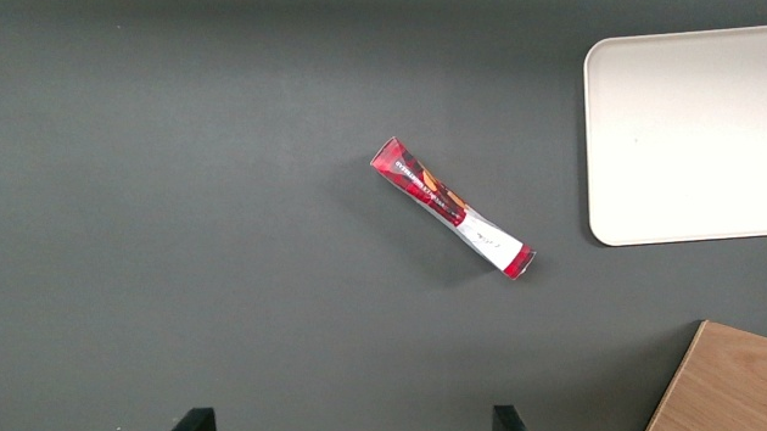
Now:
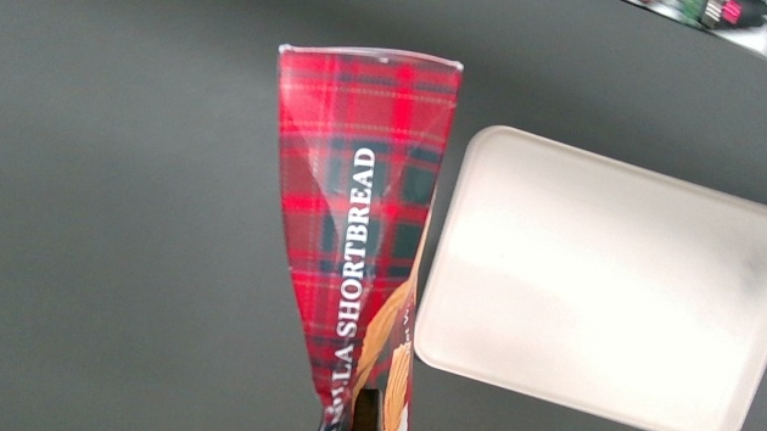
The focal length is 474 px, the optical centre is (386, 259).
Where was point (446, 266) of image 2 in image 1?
[596, 165]
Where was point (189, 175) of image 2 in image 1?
[374, 172]
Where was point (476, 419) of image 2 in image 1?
[663, 277]
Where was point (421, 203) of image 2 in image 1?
moved
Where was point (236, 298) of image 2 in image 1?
[443, 253]
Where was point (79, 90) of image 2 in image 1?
[271, 141]
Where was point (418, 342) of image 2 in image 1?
[595, 232]
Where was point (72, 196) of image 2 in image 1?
[291, 223]
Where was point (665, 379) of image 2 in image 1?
out of view
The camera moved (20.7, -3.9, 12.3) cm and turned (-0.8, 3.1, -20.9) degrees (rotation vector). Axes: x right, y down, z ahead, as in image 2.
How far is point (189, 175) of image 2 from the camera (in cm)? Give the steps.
Match in image 1: (374, 172)
Lens distortion: small
Without the rotation = (374, 172) rotated by (0.8, -3.1, 20.9) degrees = (382, 162)
Shift in x = 382 − 189 = 193 px
Pixels from centre = 382 − 386 = -4 px
Depth = (focal length × move right − pixels from centre × move ahead) ÷ shift = (474 × 20.7 − (-4) × 12.3) ÷ 193 = (9811.8 − (-49.2)) ÷ 193 = 9861 ÷ 193 = 51.1 cm
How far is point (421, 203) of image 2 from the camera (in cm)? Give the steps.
Match in image 1: it moved, so can't triangulate
Estimated depth ≈ 10.5 cm
